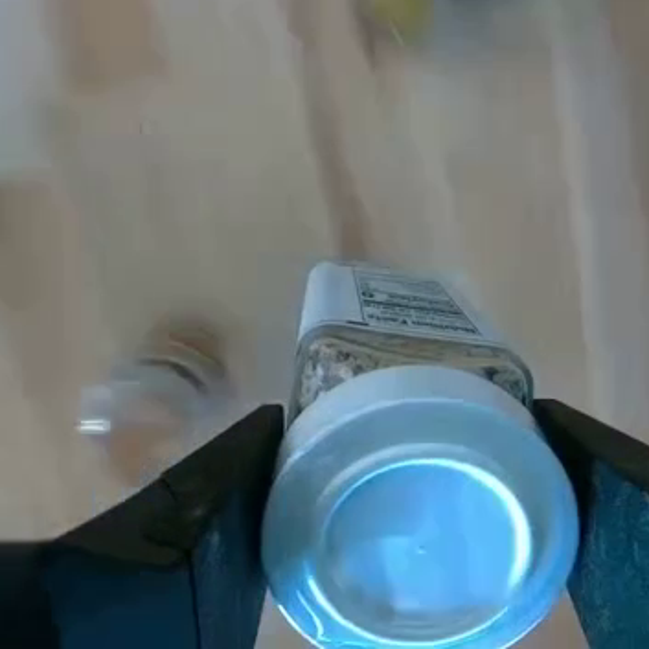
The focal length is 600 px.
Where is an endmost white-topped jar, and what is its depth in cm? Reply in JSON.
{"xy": [421, 517], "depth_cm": 8.0}
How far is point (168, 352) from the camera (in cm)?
22.2
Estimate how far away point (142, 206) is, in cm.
21.0
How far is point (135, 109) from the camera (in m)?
0.201
